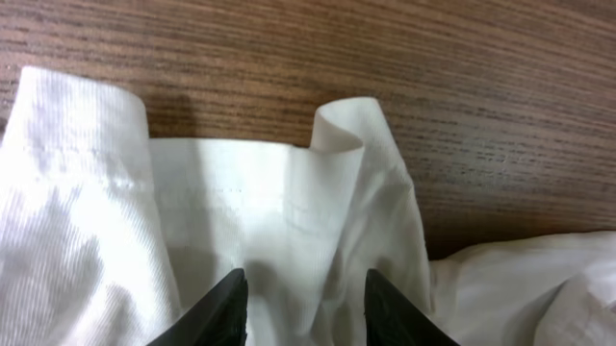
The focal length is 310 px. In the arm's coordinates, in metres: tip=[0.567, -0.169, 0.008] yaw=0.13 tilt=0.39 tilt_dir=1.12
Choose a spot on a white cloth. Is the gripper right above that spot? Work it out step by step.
White cloth: pixel (138, 214)
Spot straight below the gripper: (302, 276)
Gap right in the image ≈ -0.048 m
Gap up in the image ≈ 0.022 m
Image right, in the arm's axes = (cos(yaw), sin(yaw)) = (cos(0.13), sin(0.13)) = (0.992, 0.130)
Image up, in the arm's axes = (-sin(yaw), cos(yaw)) = (-0.130, 0.992)
Move = gap right × image right + gap up × image up = -0.048 × (0.992, 0.130) + 0.022 × (-0.130, 0.992) = (-0.050, 0.016) m
Target = tip + move = (0.567, -0.169) + (-0.050, 0.016) = (0.517, -0.153) m
Length of the move = √((-0.050)² + 0.016²) = 0.052 m
Lined up (within 0.02 m)? 0.052 ≥ 0.02, so no
